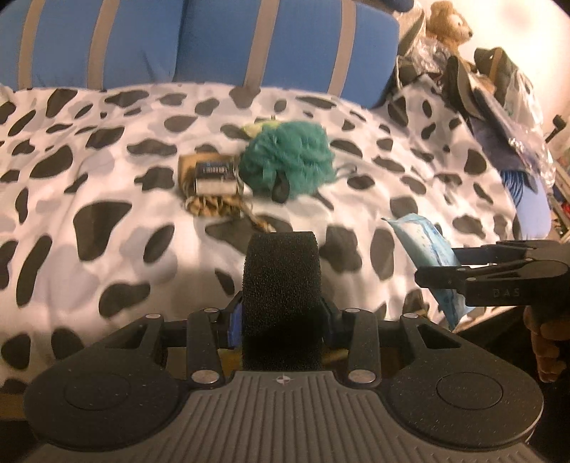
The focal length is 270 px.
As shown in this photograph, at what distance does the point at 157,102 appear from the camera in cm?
45.0

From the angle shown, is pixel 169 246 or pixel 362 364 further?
pixel 169 246

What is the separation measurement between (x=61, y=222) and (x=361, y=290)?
38.6 cm

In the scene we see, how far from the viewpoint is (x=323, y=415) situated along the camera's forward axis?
0.05 metres

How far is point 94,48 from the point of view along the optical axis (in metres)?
0.36

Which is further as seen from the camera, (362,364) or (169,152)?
(169,152)

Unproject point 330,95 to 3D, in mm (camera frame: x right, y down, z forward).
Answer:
(131, -385, 638)

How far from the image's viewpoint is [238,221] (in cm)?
32.5

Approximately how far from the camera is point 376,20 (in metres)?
0.52

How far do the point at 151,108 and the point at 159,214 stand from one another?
28.5cm

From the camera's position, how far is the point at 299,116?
555mm

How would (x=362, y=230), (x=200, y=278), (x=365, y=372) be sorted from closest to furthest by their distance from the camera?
(x=365, y=372) < (x=200, y=278) < (x=362, y=230)

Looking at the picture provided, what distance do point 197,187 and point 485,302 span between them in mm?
304

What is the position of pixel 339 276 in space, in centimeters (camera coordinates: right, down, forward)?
(7.0, 4.9, 31.8)

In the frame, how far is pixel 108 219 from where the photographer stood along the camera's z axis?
26.9 centimetres

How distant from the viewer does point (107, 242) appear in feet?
0.83

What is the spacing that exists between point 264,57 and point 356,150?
1.052 ft

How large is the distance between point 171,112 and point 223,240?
0.32m

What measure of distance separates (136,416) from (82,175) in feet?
1.23

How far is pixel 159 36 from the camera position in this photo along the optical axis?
0.43 m

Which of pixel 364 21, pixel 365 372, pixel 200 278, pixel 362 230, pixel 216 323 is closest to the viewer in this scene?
pixel 365 372

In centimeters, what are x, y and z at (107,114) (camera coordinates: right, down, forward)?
(-36.4, -25.4, 41.8)
